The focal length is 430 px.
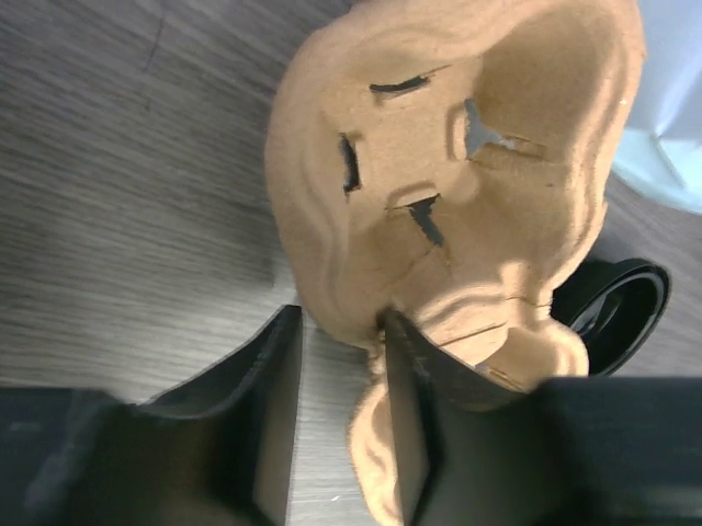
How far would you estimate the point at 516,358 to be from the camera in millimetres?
173

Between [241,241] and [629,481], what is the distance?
135mm

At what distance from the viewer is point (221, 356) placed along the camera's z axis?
0.165m

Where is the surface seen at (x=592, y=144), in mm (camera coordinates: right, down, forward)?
(71, -36, 127)

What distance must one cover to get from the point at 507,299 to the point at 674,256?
0.196 m

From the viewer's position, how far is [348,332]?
5.31 inches

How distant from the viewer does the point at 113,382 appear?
0.152 m

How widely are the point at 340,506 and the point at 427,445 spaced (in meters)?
0.195

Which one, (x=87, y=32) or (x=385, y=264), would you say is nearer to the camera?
(x=87, y=32)

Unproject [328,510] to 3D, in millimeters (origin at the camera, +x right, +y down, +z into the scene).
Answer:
(-13, 134, 234)

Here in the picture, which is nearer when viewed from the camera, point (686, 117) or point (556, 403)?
point (556, 403)

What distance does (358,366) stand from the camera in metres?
0.198

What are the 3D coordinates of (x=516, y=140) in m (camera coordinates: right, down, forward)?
(0.056, -0.043, 0.146)

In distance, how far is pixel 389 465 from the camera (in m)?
0.168

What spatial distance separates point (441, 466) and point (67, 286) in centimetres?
12.5

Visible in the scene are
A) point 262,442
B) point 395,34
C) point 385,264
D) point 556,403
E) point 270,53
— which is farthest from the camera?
point 385,264

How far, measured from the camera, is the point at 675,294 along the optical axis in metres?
0.295

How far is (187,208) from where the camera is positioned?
138 mm

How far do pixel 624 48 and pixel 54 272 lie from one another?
17.3cm

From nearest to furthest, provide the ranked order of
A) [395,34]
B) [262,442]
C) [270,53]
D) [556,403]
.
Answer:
[556,403] < [262,442] < [395,34] < [270,53]

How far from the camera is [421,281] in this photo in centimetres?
14.6

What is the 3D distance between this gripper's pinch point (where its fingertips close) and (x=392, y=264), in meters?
0.025

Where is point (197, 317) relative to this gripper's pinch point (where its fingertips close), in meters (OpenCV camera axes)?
(-0.052, 0.000, 0.005)

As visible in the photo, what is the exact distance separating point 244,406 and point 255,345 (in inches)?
1.47

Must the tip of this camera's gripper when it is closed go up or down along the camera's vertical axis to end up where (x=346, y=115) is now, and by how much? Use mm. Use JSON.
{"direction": "up", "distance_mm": 63}

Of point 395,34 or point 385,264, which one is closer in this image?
point 395,34

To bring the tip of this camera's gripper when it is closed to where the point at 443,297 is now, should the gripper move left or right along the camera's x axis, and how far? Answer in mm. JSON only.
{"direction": "right", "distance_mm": 33}
